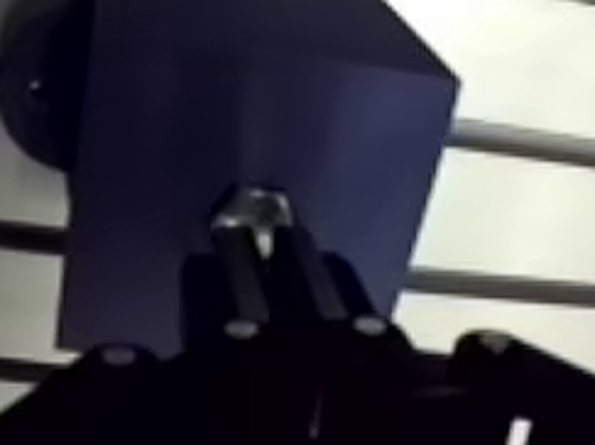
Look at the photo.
[request] The spot at pixel (351, 165) is how far from the camera?
[reply] 19.3 cm
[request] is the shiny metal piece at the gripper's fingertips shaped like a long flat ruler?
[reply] no, it's a small chunky piece that looks like a nut or bolt head.
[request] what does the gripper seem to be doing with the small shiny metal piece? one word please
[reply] grasping
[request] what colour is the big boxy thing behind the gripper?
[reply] it's dark blue.
